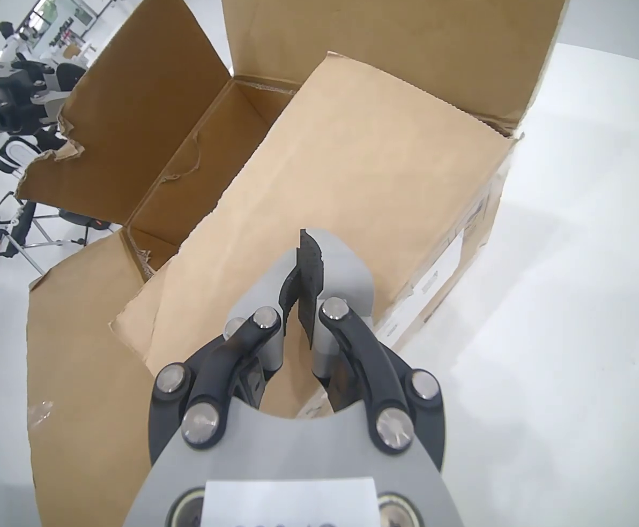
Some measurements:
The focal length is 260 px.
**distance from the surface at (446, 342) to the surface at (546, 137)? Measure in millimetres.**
245 mm

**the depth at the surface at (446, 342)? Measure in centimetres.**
26.0 cm

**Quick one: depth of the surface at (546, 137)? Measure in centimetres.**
26.5 cm

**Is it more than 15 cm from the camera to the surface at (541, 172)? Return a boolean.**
True

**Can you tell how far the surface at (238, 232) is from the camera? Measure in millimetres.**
147 mm

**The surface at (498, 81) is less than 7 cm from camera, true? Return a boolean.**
False

